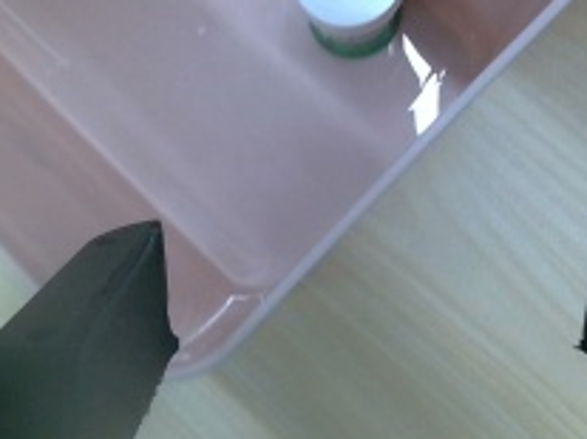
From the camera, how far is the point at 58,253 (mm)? 172 mm
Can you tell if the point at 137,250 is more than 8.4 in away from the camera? No
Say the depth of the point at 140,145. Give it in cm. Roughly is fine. 28 cm
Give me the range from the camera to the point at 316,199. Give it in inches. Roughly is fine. 11 in
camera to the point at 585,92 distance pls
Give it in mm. 254 mm
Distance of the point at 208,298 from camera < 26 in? Yes
